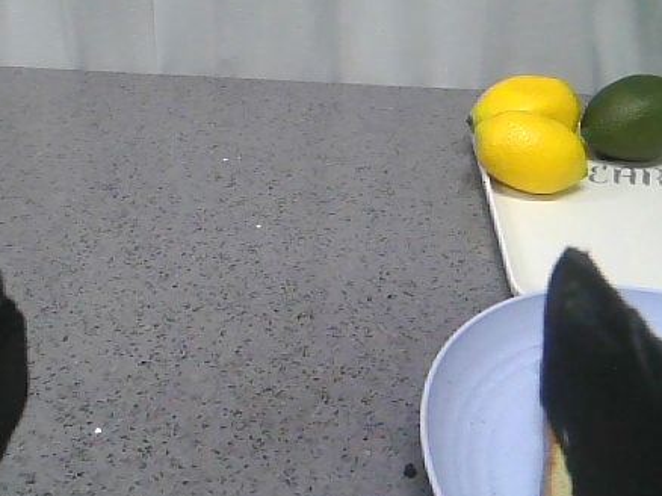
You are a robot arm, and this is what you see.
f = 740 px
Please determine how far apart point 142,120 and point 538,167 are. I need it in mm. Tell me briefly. 338 millimetres or so.
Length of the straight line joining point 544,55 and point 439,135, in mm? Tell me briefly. The distance is about 166 millimetres.
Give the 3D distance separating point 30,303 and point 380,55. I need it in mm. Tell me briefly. Roughly 428 millimetres.
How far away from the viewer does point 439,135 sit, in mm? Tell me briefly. The depth is 633 millimetres.
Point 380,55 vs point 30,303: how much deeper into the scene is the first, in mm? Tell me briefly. 293 millimetres behind.
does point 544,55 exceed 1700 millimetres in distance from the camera no
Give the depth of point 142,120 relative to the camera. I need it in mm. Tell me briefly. The depth is 640 millimetres.
